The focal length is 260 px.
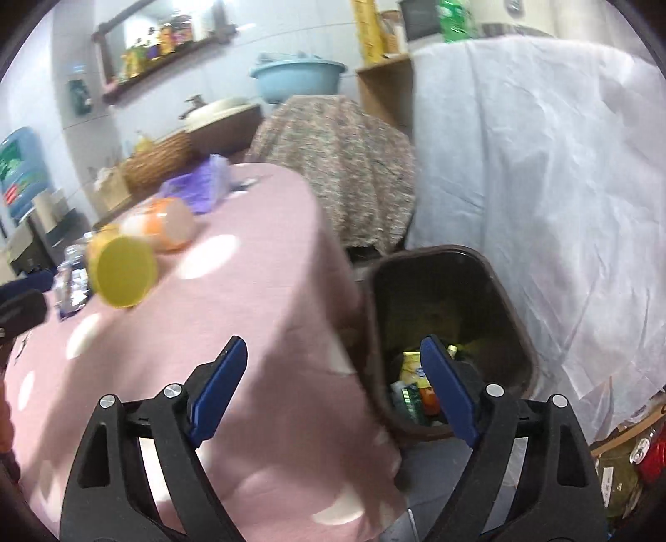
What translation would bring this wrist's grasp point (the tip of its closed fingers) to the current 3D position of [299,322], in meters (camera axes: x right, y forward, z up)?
(-0.024, 0.035, 0.001)

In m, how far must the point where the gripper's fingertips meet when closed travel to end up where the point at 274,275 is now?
0.08

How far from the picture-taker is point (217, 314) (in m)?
0.17

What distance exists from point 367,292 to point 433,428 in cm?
21.6

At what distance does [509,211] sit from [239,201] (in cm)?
40.4

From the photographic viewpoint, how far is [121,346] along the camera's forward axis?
16.0cm

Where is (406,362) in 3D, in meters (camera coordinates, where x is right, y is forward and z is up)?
(0.169, 0.560, -0.221)

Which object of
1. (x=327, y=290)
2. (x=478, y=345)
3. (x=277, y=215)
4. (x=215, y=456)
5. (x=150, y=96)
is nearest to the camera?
(x=215, y=456)

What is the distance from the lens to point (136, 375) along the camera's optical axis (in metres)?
0.14

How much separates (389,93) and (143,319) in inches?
51.83

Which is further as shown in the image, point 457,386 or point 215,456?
point 215,456

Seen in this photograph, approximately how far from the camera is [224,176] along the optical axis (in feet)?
1.14

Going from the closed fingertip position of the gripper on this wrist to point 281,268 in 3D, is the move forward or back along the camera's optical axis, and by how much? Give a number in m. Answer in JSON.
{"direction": "forward", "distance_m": 0.068}

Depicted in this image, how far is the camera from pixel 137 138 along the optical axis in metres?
0.89

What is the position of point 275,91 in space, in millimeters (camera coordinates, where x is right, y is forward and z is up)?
(-199, 703, 600)

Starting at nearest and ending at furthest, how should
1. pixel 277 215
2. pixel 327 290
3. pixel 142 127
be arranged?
pixel 327 290, pixel 277 215, pixel 142 127

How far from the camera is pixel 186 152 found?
0.75 metres

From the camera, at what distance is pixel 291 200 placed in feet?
0.97

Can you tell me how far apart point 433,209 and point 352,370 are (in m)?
0.47

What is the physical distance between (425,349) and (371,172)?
78.7 cm

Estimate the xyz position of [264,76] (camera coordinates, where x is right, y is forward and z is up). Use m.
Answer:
(-0.240, 0.675, 0.659)

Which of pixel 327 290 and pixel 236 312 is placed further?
pixel 327 290

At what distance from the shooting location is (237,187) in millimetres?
384

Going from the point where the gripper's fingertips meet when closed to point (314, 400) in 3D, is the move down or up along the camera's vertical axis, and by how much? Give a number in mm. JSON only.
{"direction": "down", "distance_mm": 59}

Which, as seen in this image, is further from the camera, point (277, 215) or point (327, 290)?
point (277, 215)

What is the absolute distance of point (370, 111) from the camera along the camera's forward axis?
3.541ft

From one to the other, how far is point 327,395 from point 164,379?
0.407 feet
